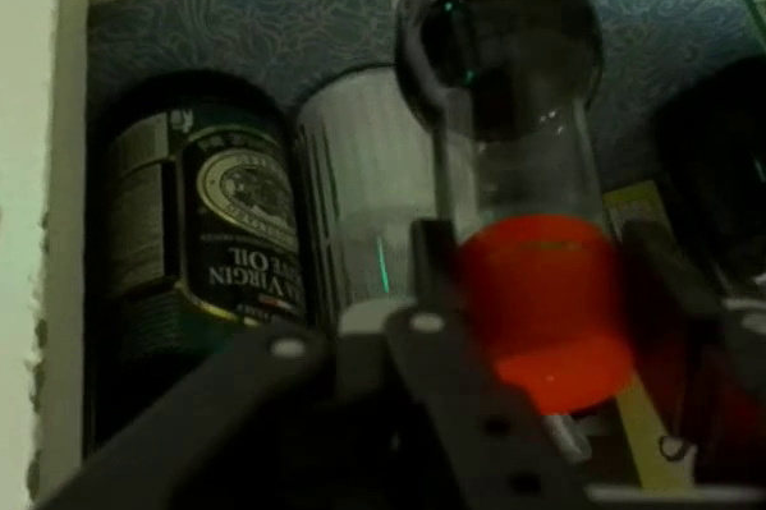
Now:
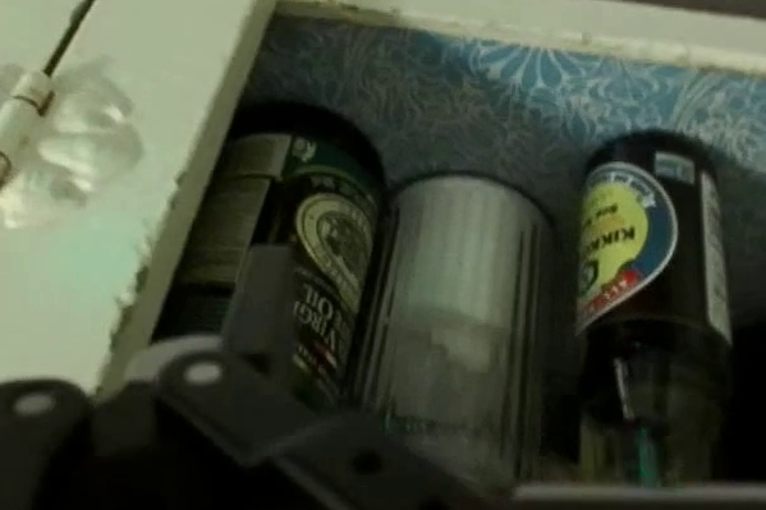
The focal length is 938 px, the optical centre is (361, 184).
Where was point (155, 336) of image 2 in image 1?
[111, 357]
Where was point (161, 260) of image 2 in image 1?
[59, 304]
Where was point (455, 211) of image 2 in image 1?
[354, 112]
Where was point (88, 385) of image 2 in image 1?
[25, 451]
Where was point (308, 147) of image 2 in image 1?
[186, 116]
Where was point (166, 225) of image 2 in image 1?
[48, 271]
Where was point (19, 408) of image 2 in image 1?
on the gripper
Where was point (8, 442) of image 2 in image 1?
on the gripper
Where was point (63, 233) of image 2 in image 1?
out of view
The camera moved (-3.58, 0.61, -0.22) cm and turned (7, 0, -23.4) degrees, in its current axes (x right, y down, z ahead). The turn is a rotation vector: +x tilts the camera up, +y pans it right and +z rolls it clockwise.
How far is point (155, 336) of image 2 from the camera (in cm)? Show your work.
Match in image 1: (111, 357)
Lens distortion: small
Without the rotation = (111, 357) rotated by (-7, 0, 23.4) degrees = (33, 358)
Parallax in x = 33 - 155 = -122 px
Pixels from centre = 33 - 361 = -328 px
Depth = (focal length * move right - pixels from centre * move ahead) / parallax = (938 * (-3.58) - (-328) * (-0.22)) / (-122) = (-3358.04 - 72.16) / (-122) = -3430.2 / (-122) = 28.1 cm
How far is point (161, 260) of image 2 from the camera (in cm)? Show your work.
Match in image 1: (59, 304)
Lens distortion: small
Without the rotation = (59, 304) rotated by (-7, 0, 23.4) degrees = (8, 286)
Parallax in x = 8 - 161 = -153 px
Pixels from centre = 8 - 361 = -353 px
Depth = (focal length * move right - pixels from centre * move ahead) / parallax = (938 * (-3.58) - (-353) * (-0.22)) / (-153) = (-3358.04 - 77.66) / (-153) = -3435.7 / (-153) = 22.5 cm
